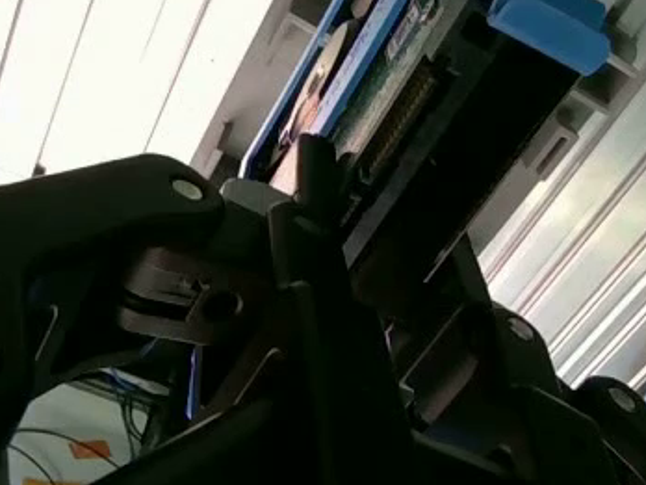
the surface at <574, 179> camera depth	20 in.
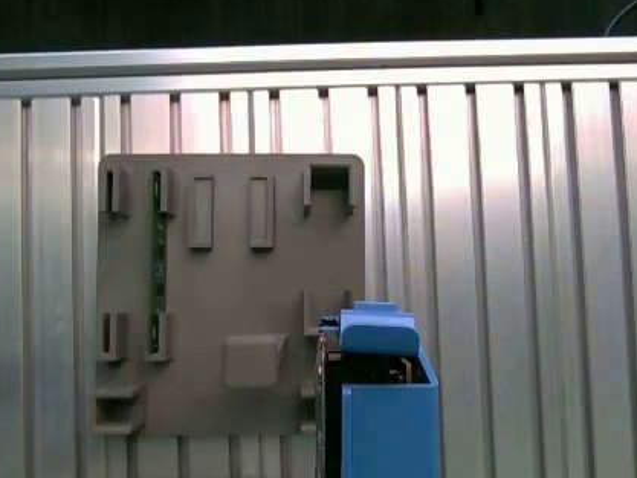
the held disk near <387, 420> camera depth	5 in.
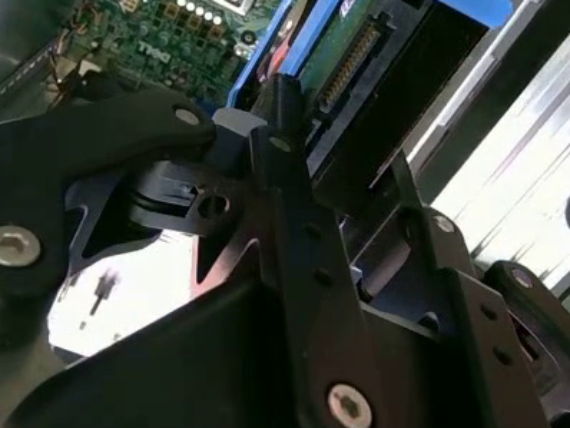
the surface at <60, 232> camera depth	3 in.
